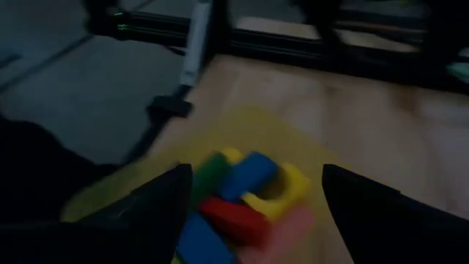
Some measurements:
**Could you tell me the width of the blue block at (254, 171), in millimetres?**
31

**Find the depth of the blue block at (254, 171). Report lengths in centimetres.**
22

